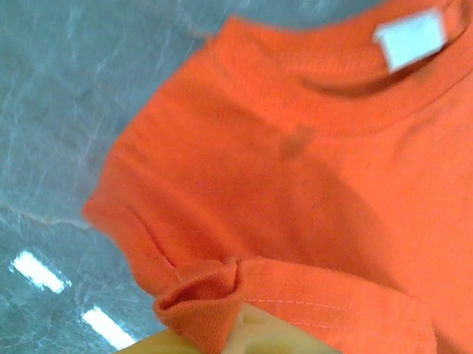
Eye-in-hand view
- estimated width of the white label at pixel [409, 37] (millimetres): 23
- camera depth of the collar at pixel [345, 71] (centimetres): 17.2
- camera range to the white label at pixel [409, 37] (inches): 6.8
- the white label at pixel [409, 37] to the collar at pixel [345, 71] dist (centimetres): 3.9
